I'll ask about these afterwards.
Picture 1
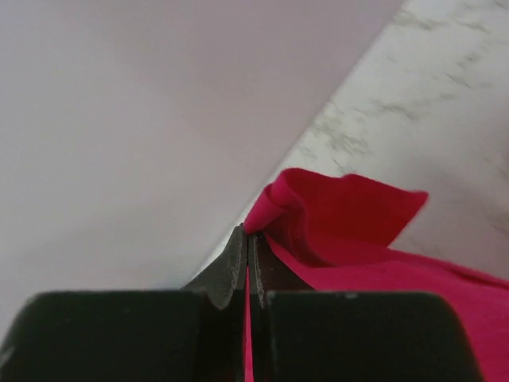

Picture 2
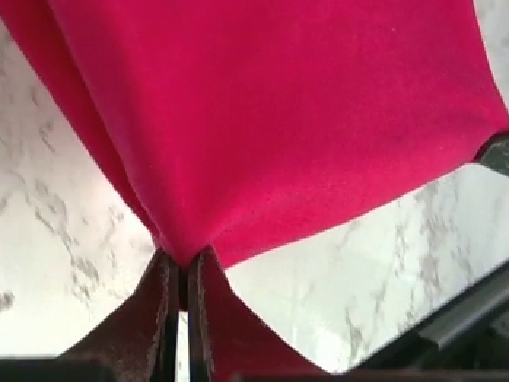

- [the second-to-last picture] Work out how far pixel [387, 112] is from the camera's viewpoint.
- 377 mm.
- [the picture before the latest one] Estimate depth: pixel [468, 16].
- About 314 mm.
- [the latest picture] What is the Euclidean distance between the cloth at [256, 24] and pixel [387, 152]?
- About 66 mm.
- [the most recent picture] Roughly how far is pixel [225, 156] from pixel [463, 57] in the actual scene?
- ~134 mm
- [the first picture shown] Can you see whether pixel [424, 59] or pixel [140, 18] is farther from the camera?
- Looks like pixel [424, 59].
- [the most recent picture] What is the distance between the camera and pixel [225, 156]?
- I'd estimate 172 mm.
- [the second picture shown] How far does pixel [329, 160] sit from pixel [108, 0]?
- 87 mm
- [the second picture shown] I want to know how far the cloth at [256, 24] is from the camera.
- Around 201 mm.
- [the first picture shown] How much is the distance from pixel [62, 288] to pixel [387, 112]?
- About 597 mm apart.
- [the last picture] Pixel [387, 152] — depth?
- About 214 mm from the camera.
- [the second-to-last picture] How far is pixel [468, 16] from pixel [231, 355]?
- About 399 mm apart.
